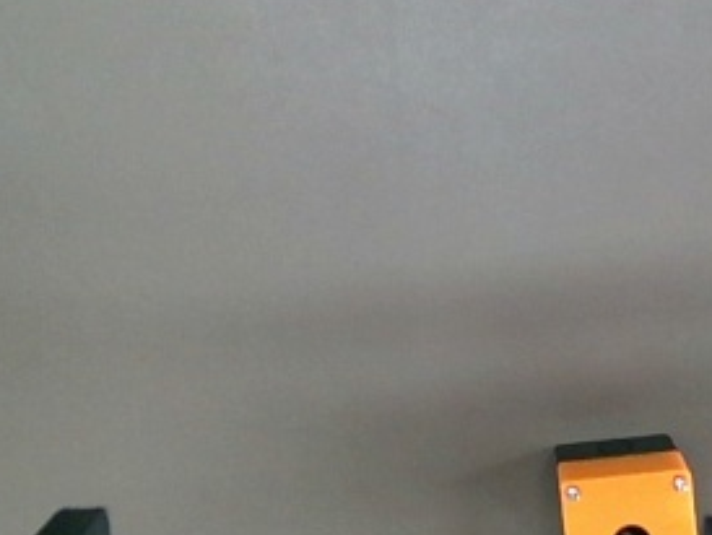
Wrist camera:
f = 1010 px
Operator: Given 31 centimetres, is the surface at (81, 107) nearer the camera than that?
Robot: no
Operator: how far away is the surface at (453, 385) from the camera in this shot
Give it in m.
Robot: From the lens, the surface at (453, 385) is about 0.617 metres away.
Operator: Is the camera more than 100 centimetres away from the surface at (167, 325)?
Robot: no
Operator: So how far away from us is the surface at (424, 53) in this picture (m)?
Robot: From the viewpoint of this photo, the surface at (424, 53) is 0.588 metres away.
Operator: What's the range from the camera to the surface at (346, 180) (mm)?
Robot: From the lens, the surface at (346, 180) is about 606 millimetres away.
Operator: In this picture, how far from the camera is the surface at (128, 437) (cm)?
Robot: The camera is separated from the surface at (128, 437) by 65.1 centimetres.
